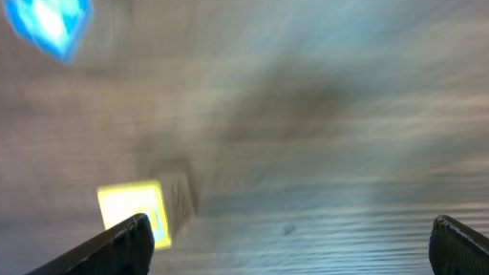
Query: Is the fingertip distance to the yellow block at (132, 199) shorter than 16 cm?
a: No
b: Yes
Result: b
